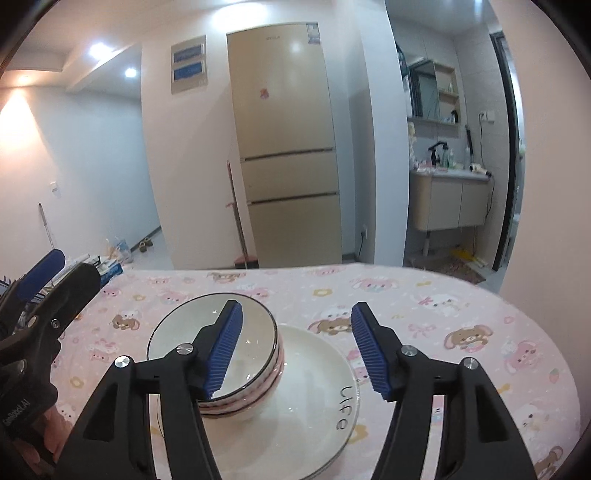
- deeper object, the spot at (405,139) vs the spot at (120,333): the spot at (405,139)
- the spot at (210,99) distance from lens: 137.4 cm
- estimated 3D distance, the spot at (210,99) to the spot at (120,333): 169.1 cm
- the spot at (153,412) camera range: 18.3 cm
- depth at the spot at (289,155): 113.1 cm
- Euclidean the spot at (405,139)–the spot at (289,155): 72.4 cm
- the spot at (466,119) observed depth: 140.7 cm
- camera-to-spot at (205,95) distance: 135.6 cm
